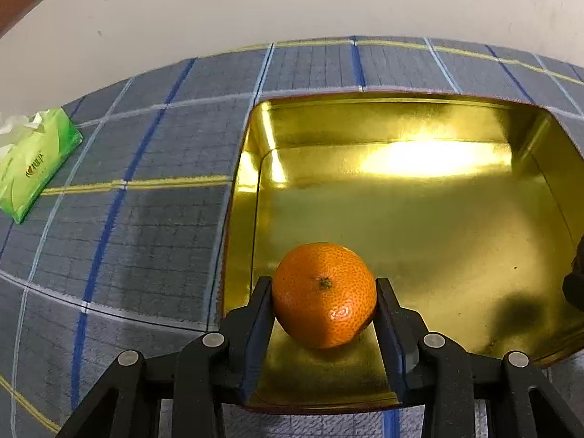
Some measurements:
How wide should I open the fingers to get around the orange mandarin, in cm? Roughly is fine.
4
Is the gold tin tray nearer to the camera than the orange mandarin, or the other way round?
orange mandarin
